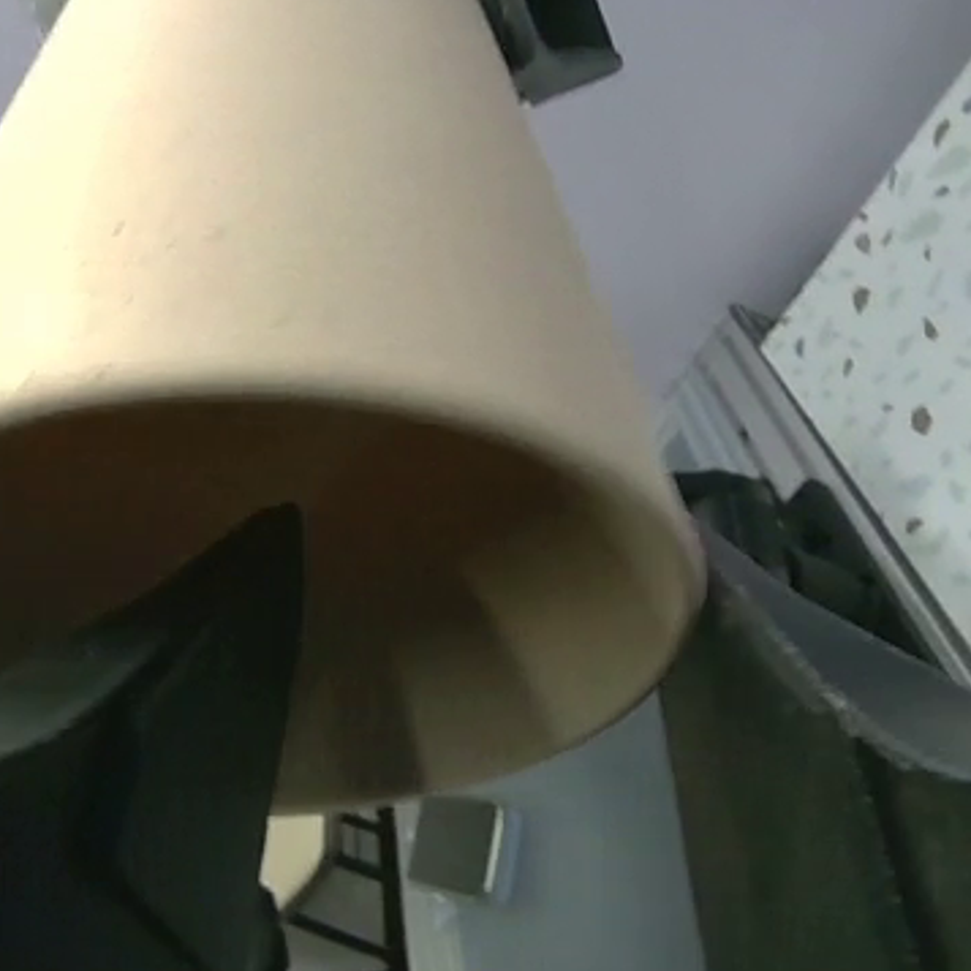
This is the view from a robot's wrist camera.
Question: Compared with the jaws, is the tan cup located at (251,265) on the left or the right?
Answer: left

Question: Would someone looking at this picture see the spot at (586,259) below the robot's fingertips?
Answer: no

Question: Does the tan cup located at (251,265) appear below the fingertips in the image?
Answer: no

